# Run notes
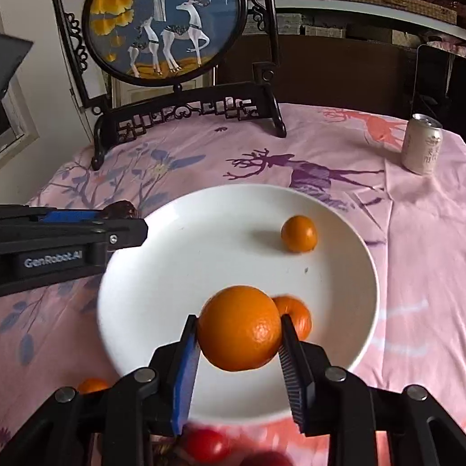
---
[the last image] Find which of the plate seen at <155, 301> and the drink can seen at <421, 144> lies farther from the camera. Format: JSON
{"answer": "drink can"}

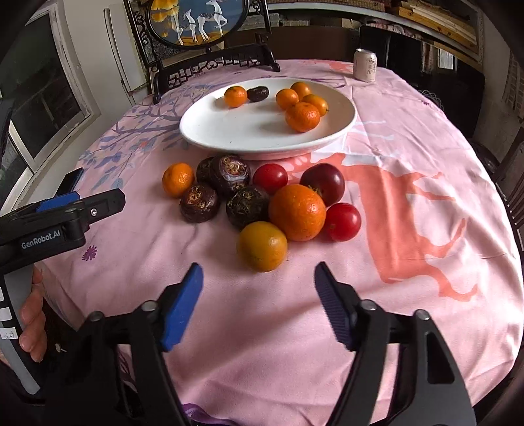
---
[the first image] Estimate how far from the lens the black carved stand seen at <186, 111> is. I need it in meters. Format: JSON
{"answer_m": 0.505}

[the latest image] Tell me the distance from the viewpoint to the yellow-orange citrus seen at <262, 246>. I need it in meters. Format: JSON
{"answer_m": 0.131}

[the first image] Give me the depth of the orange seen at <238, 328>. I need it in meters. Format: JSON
{"answer_m": 0.102}

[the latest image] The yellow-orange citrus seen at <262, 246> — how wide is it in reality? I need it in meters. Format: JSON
{"answer_m": 0.033}

